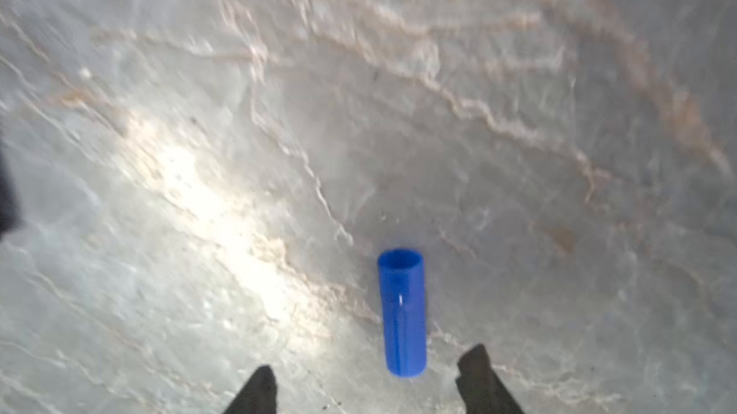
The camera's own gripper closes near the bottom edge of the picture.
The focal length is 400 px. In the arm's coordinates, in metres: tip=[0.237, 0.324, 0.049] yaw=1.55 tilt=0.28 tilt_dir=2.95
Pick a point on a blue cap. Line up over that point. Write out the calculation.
Blue cap: at (399, 263)
Spot straight below the gripper: (362, 303)
Gap right in the picture: about 0.012 m
Gap up in the picture: about 0.014 m
Picture right, in the arm's axes = (cos(yaw), sin(yaw)) = (cos(1.55), sin(1.55)) = (0.021, 1.000)
Picture up, in the arm's axes = (-sin(yaw), cos(yaw)) = (-1.000, 0.021)
Move = gap right * picture right + gap up * picture up = 0.012 * (0.021, 1.000) + 0.014 * (-1.000, 0.021) = (-0.014, 0.012) m
Target = tip + move = (0.237, 0.324) + (-0.014, 0.012) = (0.223, 0.336) m
Distance to move = sqrt((-0.014)^2 + 0.012^2) = 0.018 m
Already lined up (within 0.02 m)? 0.018 < 0.02, so yes
